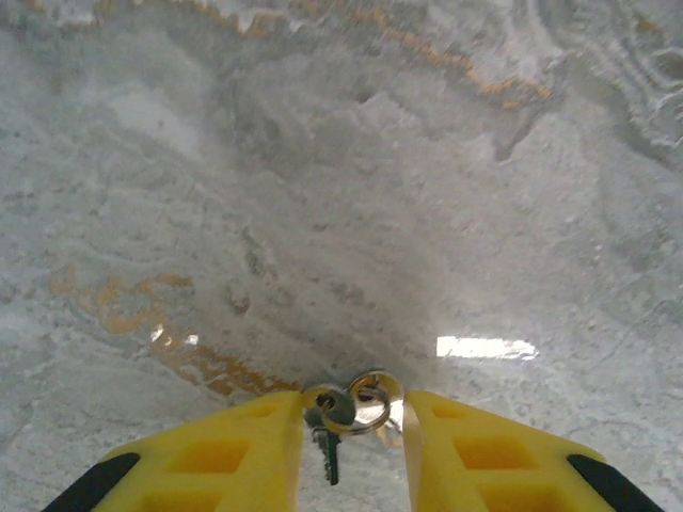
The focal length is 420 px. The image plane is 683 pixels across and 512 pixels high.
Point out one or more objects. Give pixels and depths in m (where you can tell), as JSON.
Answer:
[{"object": "key", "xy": [331, 443], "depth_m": 0.102}, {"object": "double brass ring", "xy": [363, 401]}]

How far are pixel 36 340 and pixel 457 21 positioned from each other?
10.6 centimetres

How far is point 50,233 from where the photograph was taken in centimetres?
8.1

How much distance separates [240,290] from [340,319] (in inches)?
0.90

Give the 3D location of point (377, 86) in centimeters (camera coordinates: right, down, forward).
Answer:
(0.6, -3.2, 8.0)

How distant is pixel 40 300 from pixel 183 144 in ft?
0.145

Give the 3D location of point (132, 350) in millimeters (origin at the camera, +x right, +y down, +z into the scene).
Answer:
(-46, 20, 90)

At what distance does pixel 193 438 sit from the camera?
0.220 feet

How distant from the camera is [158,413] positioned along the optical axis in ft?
0.313

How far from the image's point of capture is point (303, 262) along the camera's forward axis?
89mm

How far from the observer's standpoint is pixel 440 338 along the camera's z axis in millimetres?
98

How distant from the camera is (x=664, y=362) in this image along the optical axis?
0.355 ft

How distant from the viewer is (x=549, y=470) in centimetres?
6.1

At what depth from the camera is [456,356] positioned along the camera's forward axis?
0.100 m

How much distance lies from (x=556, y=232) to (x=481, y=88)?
0.036 m
